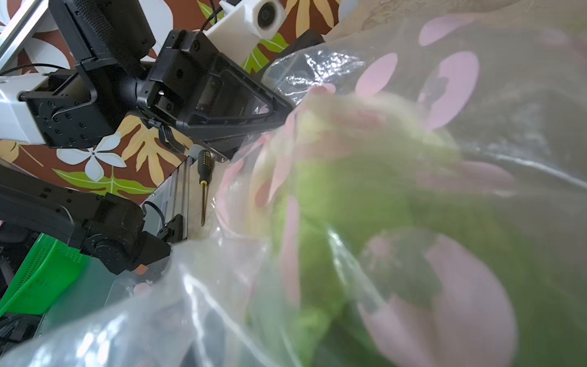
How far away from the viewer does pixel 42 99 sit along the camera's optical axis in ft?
0.752

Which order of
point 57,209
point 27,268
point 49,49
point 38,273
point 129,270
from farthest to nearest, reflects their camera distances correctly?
point 27,268 > point 38,273 > point 49,49 > point 129,270 > point 57,209

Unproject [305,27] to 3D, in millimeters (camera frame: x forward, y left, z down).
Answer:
(624, -25, -338)

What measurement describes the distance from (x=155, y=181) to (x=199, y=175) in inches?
7.67

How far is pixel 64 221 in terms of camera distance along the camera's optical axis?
0.343 metres

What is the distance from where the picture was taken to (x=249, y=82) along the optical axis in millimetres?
209

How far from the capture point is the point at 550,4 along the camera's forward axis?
1.021ft

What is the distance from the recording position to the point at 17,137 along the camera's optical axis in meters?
0.248

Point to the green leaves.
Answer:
(376, 217)

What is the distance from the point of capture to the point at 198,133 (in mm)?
212

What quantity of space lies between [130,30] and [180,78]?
0.079 meters

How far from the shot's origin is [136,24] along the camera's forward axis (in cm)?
22.4

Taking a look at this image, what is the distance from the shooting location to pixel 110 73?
24.2 cm

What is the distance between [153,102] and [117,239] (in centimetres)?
27.2

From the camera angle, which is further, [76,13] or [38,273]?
[38,273]

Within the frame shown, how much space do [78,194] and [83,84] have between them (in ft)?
0.669

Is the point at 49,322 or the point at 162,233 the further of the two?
the point at 49,322

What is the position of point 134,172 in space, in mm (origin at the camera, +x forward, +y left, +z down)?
(674, 420, -27)
